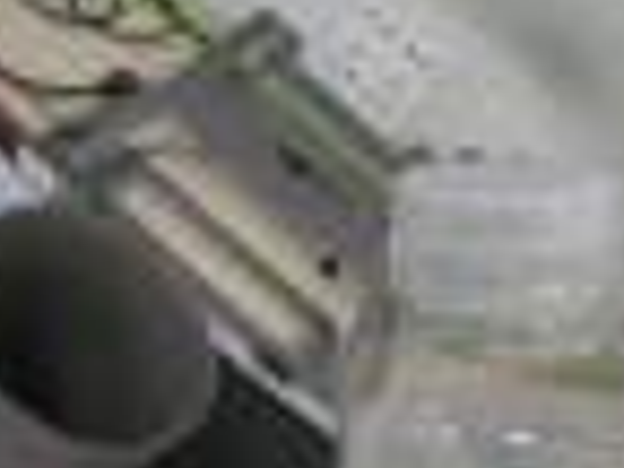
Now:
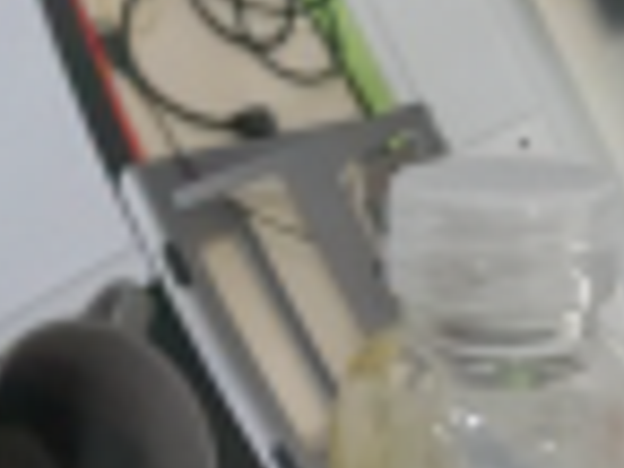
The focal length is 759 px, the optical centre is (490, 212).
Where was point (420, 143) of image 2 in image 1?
[279, 44]
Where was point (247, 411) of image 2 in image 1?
[207, 314]
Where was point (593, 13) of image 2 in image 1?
out of view
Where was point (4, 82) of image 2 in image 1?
out of view
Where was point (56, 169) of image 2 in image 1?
out of view
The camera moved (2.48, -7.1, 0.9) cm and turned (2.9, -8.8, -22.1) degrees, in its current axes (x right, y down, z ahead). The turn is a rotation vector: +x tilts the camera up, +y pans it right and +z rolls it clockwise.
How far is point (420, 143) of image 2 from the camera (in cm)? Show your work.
In image 1: (279, 44)
Lens distortion: too large to triangulate
Estimated depth ≈ 48.3 cm
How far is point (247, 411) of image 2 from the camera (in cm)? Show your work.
In image 1: (207, 314)
Lens distortion: too large to triangulate
Estimated depth ≈ 36.0 cm
